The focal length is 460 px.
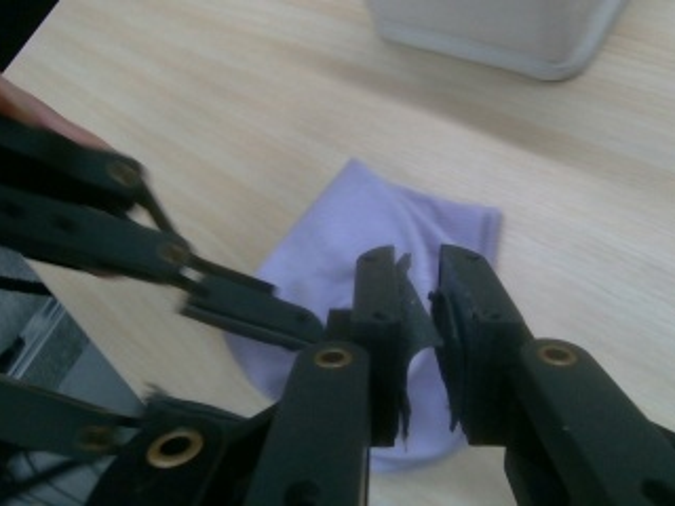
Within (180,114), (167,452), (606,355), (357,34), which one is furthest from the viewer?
(180,114)

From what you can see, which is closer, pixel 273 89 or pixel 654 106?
pixel 654 106

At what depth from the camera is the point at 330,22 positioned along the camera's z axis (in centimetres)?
24.0

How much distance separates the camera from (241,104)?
0.818ft

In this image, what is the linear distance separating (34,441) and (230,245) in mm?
127

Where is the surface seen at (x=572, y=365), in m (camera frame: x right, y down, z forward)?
(0.032, 0.015, 0.060)

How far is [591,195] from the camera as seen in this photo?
155 mm

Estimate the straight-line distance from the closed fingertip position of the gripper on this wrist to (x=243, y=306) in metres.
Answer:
0.050

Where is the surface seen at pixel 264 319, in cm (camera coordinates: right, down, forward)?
(-2.1, 1.9, 13.6)

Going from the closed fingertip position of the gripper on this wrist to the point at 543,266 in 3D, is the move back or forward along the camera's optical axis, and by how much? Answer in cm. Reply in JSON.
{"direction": "forward", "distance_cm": 4.4}

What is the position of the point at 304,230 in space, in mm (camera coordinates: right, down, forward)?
(-14, -10, 203)

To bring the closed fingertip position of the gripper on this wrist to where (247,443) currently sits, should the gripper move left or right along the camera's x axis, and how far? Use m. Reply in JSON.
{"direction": "left", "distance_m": 0.029}

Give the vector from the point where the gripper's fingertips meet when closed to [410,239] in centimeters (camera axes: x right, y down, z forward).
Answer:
(1.1, -1.2, 6.7)

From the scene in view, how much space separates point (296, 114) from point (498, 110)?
99mm

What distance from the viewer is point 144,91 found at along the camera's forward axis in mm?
291

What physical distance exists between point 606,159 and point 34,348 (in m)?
1.223

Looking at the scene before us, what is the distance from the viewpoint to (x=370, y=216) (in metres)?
0.191

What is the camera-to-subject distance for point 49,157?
0.114 metres

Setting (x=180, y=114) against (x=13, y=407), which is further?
(x=180, y=114)

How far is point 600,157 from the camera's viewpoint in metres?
0.158

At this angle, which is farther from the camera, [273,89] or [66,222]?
[273,89]

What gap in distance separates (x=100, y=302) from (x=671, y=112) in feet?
0.884

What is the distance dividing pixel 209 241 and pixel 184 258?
10.5 centimetres

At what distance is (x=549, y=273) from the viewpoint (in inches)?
6.06

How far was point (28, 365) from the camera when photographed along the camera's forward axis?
106.4 cm

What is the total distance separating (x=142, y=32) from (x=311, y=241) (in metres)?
0.215

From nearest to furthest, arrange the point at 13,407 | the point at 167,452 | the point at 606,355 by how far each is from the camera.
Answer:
the point at 167,452 → the point at 13,407 → the point at 606,355
